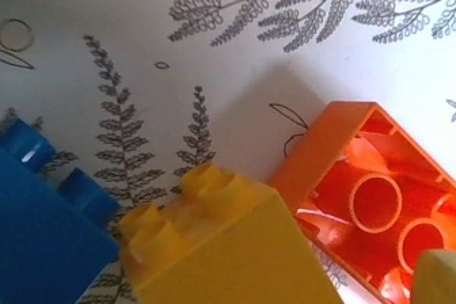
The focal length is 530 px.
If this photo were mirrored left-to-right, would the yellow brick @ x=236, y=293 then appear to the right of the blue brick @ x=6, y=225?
no
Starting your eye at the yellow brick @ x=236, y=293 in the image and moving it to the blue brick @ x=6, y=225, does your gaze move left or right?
left
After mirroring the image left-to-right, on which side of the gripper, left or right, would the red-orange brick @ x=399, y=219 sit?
left
